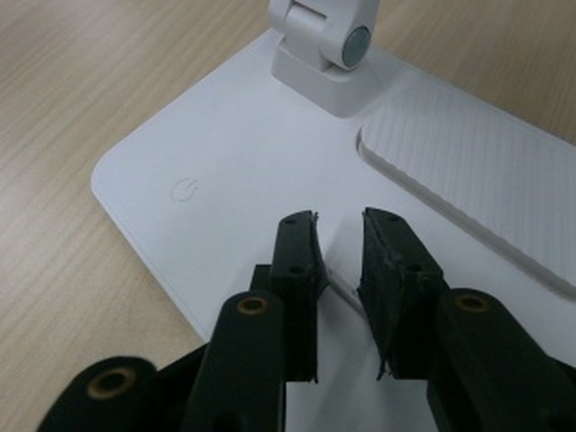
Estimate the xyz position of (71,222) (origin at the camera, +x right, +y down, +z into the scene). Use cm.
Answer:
(-8.8, 0.3, 16.3)

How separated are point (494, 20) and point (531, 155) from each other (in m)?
0.098

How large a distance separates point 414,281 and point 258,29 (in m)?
0.183

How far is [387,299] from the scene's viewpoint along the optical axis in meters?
0.077

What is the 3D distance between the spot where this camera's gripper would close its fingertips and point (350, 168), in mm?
31

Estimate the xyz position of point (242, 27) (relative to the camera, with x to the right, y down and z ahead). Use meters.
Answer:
(-0.025, -0.102, 0.213)

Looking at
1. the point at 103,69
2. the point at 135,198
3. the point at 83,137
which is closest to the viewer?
the point at 135,198

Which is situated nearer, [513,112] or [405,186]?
[405,186]

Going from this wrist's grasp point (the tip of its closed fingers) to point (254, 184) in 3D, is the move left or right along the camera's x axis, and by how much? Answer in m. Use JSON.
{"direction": "left", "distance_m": 0.027}

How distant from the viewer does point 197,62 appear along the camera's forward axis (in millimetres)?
204

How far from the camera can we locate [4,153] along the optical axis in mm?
195

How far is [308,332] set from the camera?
7.4cm

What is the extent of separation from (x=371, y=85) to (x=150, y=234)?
0.313 ft

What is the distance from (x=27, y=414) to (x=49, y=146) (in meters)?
0.120

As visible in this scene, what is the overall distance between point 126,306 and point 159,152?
5.9cm

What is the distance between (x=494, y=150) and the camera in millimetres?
119

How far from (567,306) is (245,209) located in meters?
0.097

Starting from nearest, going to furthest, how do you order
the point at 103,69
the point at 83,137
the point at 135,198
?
the point at 135,198, the point at 83,137, the point at 103,69

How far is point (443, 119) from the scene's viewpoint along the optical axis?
0.129 m

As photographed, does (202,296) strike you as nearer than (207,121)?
Yes

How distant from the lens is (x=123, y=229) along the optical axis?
140 millimetres

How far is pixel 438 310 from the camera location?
6.8cm

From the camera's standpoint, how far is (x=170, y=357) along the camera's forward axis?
4.92 inches

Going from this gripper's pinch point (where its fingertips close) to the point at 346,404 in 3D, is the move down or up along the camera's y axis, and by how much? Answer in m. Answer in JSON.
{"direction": "down", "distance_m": 0.040}

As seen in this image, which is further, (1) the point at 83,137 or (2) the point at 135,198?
(1) the point at 83,137

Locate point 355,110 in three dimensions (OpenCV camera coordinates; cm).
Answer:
(2.5, -3.9, 14.3)

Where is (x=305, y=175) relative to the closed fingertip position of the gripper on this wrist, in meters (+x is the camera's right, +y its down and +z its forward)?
(-0.010, -0.022, 0.022)
